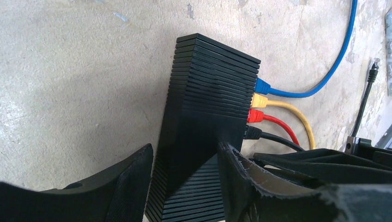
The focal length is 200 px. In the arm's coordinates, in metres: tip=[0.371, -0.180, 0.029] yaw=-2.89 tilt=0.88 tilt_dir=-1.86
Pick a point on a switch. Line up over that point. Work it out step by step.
Switch: at (208, 102)
Where the gripper would land: (188, 145)
Error right in the picture: about 0.009 m
Error up in the picture: about 0.033 m
Picture right, in the arm's axes = (cos(yaw), sin(yaw)) = (cos(-2.89), sin(-2.89)) = (-0.969, -0.249)
Picture up, in the arm's axes = (-sin(yaw), cos(yaw)) = (0.249, -0.969)
Move = error right * picture right + error up * picture up = 0.009 * (-0.969, -0.249) + 0.033 * (0.249, -0.969) = (-0.001, -0.034) m
Target = tip + move = (0.371, -0.180) + (-0.001, -0.034) = (0.370, -0.214) m
Distance to move = sqrt((-0.001)^2 + (-0.034)^2) = 0.034 m
Lined up to begin with (within 0.02 m)? 0.034 >= 0.02, so no
